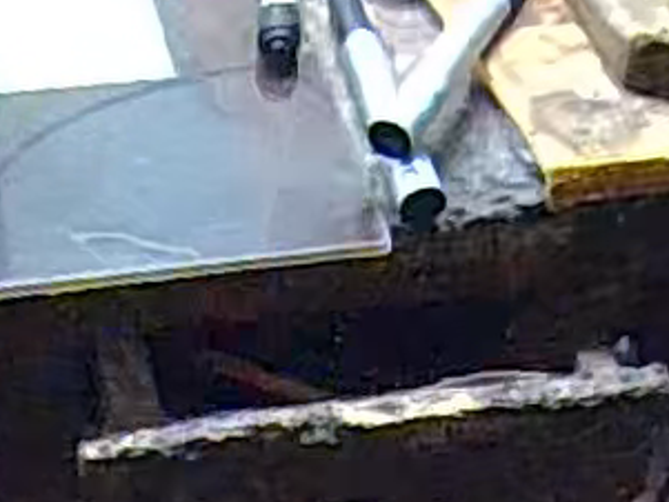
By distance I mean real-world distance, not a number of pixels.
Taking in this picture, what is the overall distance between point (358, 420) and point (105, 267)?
0.10 m

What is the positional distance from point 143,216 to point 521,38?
0.567 ft

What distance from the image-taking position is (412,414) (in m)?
0.50

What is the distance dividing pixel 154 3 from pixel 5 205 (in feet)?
0.47

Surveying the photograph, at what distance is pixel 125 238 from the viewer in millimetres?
478

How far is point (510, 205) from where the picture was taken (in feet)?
1.69

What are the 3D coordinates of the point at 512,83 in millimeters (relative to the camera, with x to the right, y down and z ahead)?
(67, -63, 545)

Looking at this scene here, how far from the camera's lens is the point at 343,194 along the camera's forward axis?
20.04 inches

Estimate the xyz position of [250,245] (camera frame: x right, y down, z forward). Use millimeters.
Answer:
(-29, -2, 484)

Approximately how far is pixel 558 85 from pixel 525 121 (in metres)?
0.03

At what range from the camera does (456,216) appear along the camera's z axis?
518 mm

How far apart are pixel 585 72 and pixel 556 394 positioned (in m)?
0.13

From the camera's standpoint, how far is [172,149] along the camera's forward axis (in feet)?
1.71

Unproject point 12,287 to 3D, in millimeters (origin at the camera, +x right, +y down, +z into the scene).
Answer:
(-106, 12, 458)

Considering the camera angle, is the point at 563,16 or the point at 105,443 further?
the point at 563,16

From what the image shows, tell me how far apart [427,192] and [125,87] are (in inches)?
5.36

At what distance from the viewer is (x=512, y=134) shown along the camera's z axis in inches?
20.77

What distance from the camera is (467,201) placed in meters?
0.52

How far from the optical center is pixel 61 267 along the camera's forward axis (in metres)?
0.47
